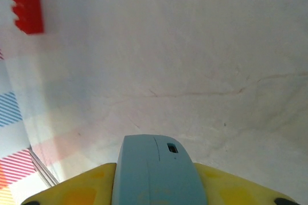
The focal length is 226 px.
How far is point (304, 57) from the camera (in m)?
0.08
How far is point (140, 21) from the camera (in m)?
0.14
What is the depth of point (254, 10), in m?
0.09
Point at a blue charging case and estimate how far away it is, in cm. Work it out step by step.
Position in the image: (158, 177)
Edge pixels: (114, 181), (201, 181)
Apparent size = 201 - 114 = 87 px
Actual size ≈ 2.7 cm
Depth = focal length × actual size / apparent size = 226 × 2.7 / 87 = 7.0 cm
